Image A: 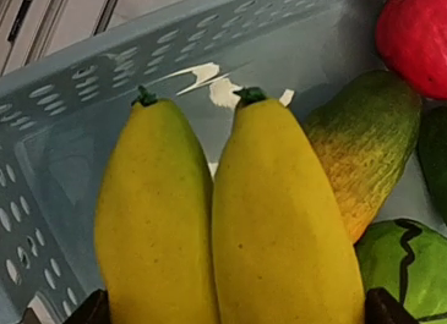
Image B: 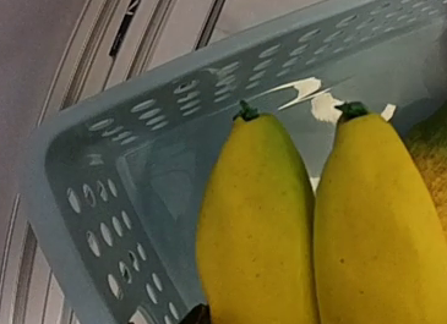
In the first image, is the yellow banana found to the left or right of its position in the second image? left
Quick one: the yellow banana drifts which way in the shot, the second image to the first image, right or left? left
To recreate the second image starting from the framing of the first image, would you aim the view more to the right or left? left
